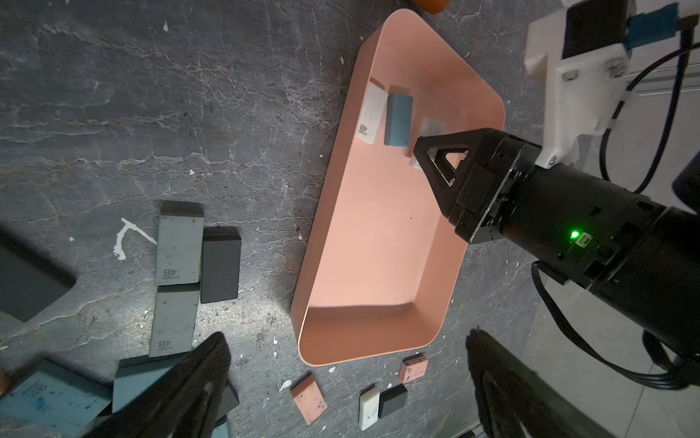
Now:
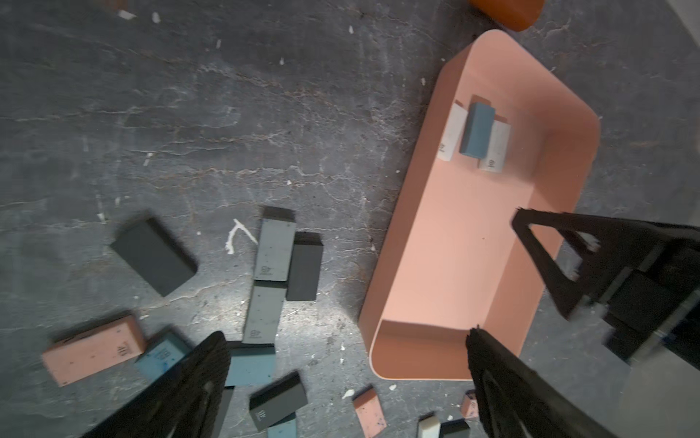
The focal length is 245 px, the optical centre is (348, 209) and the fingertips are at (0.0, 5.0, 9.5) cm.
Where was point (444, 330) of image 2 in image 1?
[377, 308]
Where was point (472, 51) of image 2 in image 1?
[383, 29]
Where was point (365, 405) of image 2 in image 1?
[304, 392]
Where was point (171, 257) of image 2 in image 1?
[30, 272]
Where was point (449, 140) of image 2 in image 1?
[371, 123]
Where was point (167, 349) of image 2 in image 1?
[41, 382]
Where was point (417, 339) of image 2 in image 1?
[351, 321]
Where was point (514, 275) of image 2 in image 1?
[440, 250]
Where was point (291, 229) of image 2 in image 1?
[198, 225]
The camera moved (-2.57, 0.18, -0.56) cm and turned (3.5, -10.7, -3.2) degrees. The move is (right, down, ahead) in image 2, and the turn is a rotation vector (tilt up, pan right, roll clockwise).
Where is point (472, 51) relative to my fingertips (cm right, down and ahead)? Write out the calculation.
Same point in image 1: (383, 29)
Lens distortion: small
With the camera's turn undone = (383, 29) rotated by (-3.5, 10.7, 3.2) degrees = (439, 47)
Shift in x = 439 - 472 = -33 px
Pixels from centre = 439 - 348 = 91 px
Depth = (focal length * move right - pixels from centre * move ahead) / shift = (245 * (-2.57) - 91 * (-0.56)) / (-33) = (-629.65 - (-50.96)) / (-33) = -578.69 / (-33) = 17.5 cm
Right of the camera ≈ 8.9 cm
Down from the camera ≈ -10.6 cm
From the fingertips = (right, down, depth) - fingertips = (8.9, -10.6, 17.5) - (0.0, 5.0, 9.5) = (8.9, -15.6, 8.0) cm
Between the fingers? no
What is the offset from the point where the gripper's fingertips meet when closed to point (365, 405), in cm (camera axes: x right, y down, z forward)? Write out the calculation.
Same point in image 1: (304, 392)
Lens distortion: small
With the camera's turn undone = (304, 392) rotated by (-3.5, 10.7, 3.2) degrees = (338, 411)
Shift in x = 338 - 365 = -27 px
Pixels from centre = 338 - 348 = -10 px
Depth = (focal length * move right - pixels from centre * move ahead) / shift = (245 * (-2.57) - (-10) * (-0.56)) / (-27) = (-629.65 - 5.6) / (-27) = -635.25 / (-27) = 23.5 cm
Right of the camera ≈ 1.6 cm
Down from the camera ≈ 17.5 cm
From the fingertips = (right, down, depth) - fingertips = (1.6, 17.5, 23.5) - (0.0, 5.0, 9.5) = (1.6, 12.5, 14.0) cm
Between the fingers? no
